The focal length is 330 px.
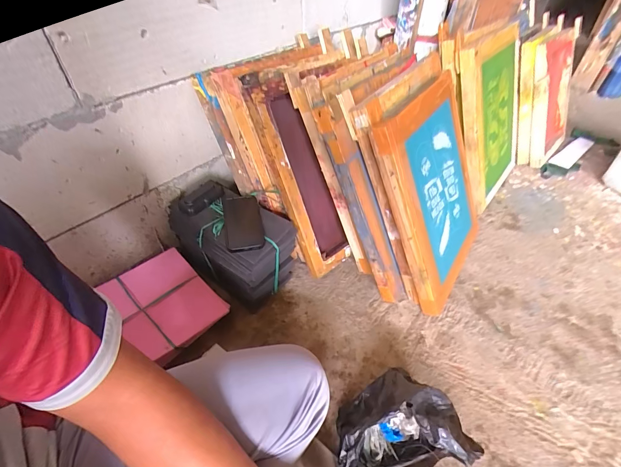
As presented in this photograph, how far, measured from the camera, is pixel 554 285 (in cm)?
81.5

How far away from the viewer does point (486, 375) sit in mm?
661

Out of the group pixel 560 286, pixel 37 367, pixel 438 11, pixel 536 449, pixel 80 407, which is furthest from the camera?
pixel 438 11

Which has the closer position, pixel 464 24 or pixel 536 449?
pixel 536 449

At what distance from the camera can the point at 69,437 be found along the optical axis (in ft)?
1.418

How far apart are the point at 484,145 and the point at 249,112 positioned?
0.644 meters

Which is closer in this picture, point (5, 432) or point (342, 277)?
point (5, 432)

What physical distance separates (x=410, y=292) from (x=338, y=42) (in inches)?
28.55

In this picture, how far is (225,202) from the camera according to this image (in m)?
0.775

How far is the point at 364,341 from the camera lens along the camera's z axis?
28.29 inches

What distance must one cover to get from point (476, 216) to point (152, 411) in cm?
95.7

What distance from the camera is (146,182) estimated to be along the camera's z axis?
0.731 metres

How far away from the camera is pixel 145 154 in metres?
0.704

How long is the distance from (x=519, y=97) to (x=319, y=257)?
88.0 centimetres

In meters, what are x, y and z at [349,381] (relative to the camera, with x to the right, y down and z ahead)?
(0.079, 0.299, 0.651)

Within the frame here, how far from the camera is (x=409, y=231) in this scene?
0.651 meters

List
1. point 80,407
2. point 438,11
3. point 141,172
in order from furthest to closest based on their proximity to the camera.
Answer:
point 438,11 > point 141,172 > point 80,407

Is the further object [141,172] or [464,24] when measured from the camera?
[464,24]

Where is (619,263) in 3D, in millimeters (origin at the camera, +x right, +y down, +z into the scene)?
(831, 82, 862)

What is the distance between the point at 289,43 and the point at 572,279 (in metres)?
0.950

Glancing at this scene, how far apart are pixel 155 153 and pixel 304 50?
414mm

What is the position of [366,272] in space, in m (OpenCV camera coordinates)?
(0.146, 0.101, 0.845)

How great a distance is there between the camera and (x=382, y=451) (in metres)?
0.535
